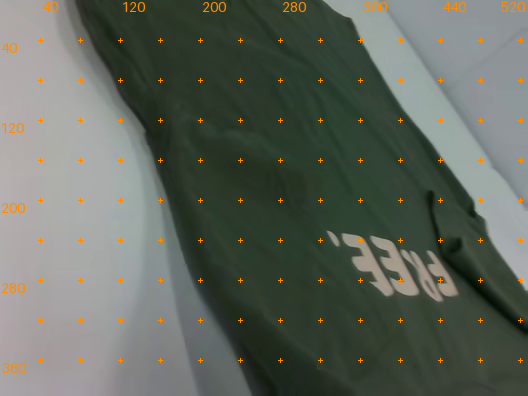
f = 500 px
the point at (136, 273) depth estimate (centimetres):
23.6
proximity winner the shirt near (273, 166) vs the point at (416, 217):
shirt near (273, 166)
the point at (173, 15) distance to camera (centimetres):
42.4
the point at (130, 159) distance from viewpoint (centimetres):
28.2
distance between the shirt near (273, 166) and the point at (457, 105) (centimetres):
77.6
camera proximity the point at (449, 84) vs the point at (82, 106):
point at (82, 106)
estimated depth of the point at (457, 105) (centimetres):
102.0
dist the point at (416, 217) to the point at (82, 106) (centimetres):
34.2
